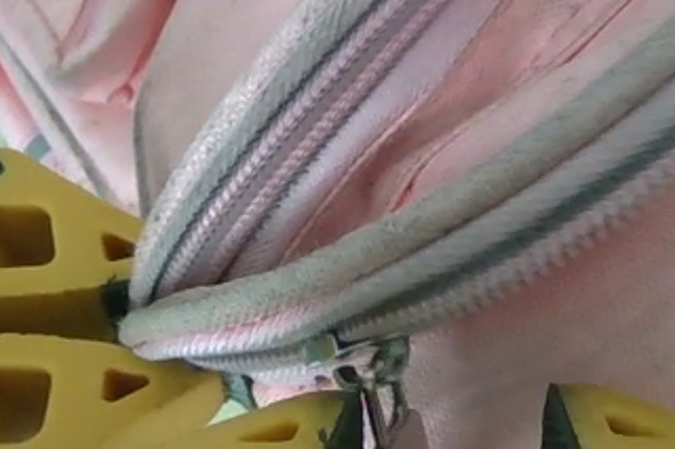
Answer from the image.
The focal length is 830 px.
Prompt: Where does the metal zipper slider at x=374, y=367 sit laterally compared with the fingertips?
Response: 0.4 inches to the left

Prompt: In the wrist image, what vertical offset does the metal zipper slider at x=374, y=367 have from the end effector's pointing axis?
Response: 0.2 inches up

